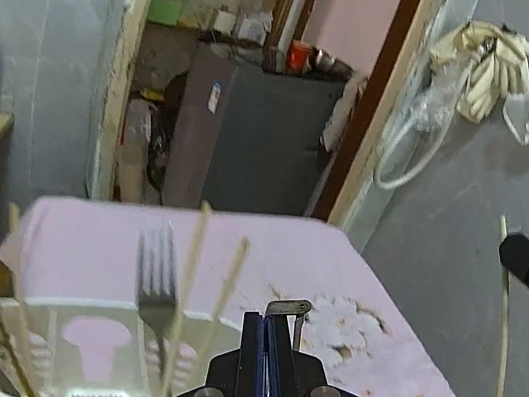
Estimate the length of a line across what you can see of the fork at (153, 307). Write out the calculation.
Physical size ~ 2.5 cm
Opposite edges: (137, 307), (177, 307)
Size in pixels = 177 - 137 = 40 px
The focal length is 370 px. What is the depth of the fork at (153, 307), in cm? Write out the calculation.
Depth = focal length * physical size / size in pixels = 370 * 2.5 / 40 = 23.1 cm
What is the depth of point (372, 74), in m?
1.004
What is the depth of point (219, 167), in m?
1.295
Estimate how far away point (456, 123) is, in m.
0.882
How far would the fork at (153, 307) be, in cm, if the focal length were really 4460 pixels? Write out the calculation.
Depth = focal length * physical size / size in pixels = 4460 * 2.5 / 40 = 278.8 cm
